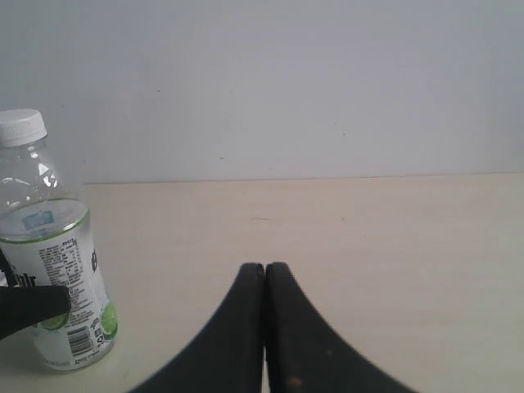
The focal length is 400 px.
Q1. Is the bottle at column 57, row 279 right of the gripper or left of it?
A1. left

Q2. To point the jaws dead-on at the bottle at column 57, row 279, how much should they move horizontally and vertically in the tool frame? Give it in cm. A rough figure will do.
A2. left by 16 cm, down by 12 cm

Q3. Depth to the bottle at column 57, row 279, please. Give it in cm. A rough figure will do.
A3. 33 cm

